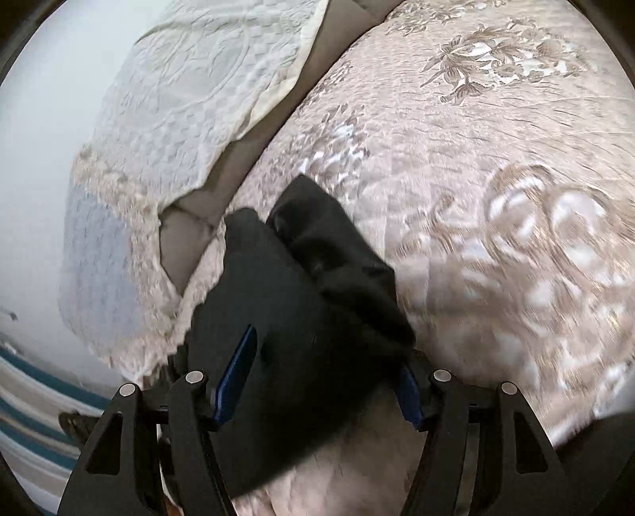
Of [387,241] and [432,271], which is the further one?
[387,241]

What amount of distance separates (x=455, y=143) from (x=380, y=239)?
0.337ft

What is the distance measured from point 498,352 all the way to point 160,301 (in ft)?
2.392

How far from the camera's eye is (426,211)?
6.16 inches

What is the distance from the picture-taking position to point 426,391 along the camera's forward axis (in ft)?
0.234

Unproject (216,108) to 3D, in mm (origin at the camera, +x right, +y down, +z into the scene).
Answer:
(-223, -349, 426)

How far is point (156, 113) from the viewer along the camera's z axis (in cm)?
40.5

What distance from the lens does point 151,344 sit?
0.632 metres

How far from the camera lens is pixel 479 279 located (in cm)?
11.4

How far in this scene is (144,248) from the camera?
53.4 centimetres

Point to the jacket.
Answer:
(302, 310)

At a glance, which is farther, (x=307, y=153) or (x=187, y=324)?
(x=187, y=324)

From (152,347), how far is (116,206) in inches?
18.03

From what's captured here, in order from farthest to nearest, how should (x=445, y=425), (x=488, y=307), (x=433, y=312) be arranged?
(x=433, y=312) > (x=488, y=307) > (x=445, y=425)

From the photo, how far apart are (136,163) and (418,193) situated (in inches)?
25.04

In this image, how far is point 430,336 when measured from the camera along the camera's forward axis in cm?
12.5

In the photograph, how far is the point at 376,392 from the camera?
0.134 metres

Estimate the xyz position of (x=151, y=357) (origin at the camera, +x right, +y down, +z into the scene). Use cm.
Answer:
(-56.3, 31.2, 65.1)
